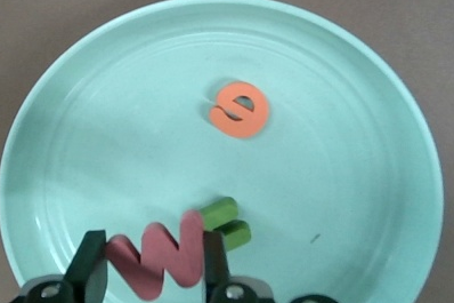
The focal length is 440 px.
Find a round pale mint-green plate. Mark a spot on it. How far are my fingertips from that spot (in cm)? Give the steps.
Where the fingertips would meet: pixel (156, 258), depth ≈ 16.4 cm
Round pale mint-green plate: pixel (115, 150), depth ≈ 21.5 cm
Ahead = object depth − fingertip depth = 21.5 − 16.4 = 5.1 cm
Right of the fingertips ≈ -2.3 cm
Down from the fingertips ≈ -3.4 cm
Total distance = √(ahead² + right² + down²) = √(5.1² + (-2.3)² + (-3.4)²) = 6.5 cm
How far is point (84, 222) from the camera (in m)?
0.224
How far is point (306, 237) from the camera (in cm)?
22.2
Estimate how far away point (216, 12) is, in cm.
18.6
